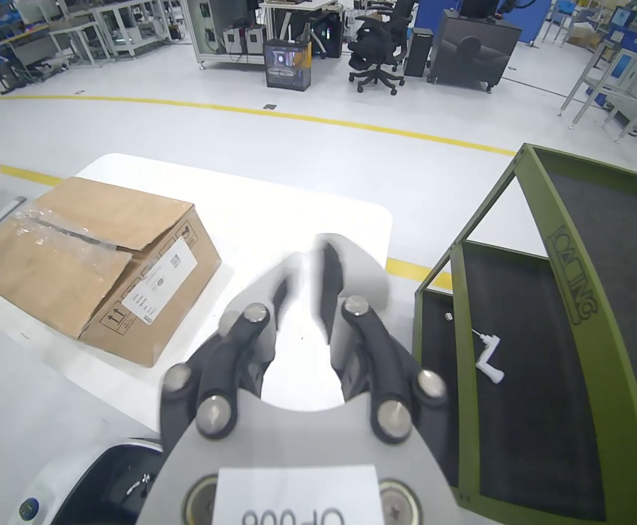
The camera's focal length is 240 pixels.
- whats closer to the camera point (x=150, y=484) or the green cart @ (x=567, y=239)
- the green cart @ (x=567, y=239)
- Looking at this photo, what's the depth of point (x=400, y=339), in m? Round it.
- 1.01 m
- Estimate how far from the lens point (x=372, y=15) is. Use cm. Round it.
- 236 cm
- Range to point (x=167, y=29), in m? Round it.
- 3.81 m
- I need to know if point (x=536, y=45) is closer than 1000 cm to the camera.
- yes
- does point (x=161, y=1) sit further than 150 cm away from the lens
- yes
